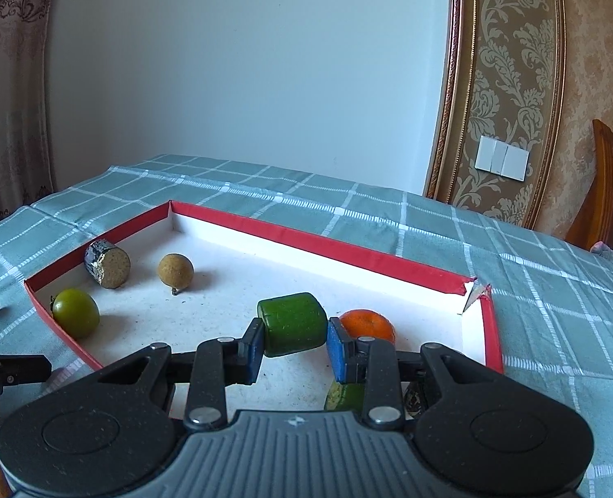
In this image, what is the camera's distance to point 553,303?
0.271 meters

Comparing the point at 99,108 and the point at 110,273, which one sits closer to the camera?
the point at 110,273

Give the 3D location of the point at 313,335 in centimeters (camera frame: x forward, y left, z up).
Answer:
(13.7, -0.3, -3.9)

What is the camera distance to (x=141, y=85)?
0.707 metres

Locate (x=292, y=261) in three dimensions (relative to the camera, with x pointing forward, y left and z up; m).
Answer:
(0.276, 0.013, -0.011)

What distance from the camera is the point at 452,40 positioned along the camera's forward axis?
538mm

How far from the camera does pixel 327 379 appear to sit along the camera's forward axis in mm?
177

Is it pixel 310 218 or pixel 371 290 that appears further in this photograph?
pixel 310 218

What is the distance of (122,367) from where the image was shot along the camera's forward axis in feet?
0.234

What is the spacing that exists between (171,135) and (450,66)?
0.767m

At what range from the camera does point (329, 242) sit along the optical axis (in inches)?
10.43

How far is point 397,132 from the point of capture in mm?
742

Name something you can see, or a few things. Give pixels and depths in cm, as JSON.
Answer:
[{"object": "red box", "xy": [331, 245], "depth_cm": 26.5}, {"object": "green cucumber chunk", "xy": [293, 324], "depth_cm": 13.5}, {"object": "orange", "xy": [367, 326], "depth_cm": 17.0}]

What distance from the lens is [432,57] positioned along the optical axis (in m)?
0.629

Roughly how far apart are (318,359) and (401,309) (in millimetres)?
89

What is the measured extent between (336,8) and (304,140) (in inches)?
14.87

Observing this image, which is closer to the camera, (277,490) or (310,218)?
(277,490)

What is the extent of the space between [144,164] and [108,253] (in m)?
0.449
